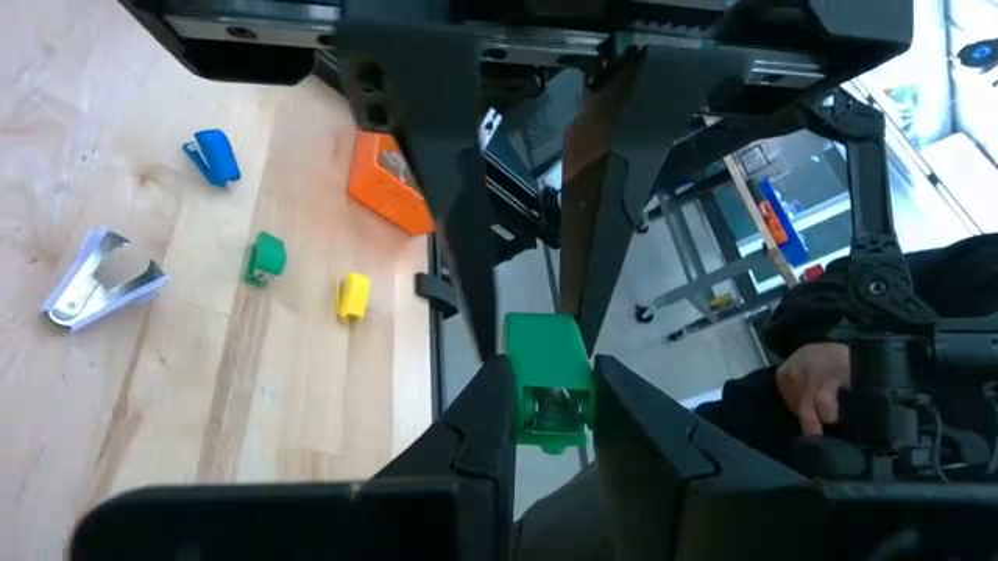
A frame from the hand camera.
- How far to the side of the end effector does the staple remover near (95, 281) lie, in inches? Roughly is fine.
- Probably 9in to the left.
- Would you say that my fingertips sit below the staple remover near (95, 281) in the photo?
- Yes.
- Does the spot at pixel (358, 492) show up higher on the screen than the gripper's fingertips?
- No.
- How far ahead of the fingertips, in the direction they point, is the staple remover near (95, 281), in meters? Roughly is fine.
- Around 0.16m forward.
